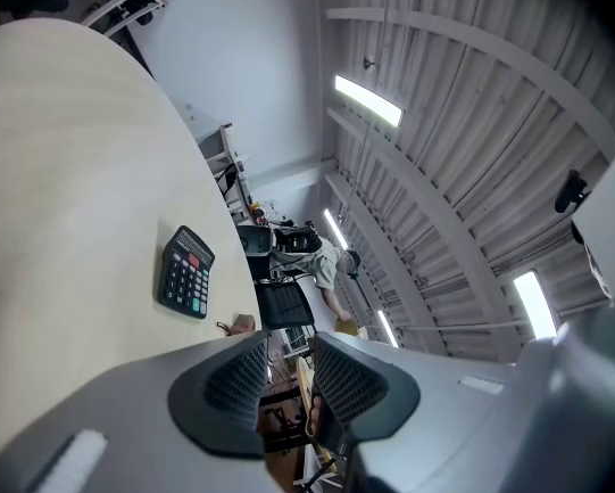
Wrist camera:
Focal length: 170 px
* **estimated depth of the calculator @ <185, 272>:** 0.3 m
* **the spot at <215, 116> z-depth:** 2.2 m
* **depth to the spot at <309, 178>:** 4.1 m
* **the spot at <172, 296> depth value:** 0.2 m
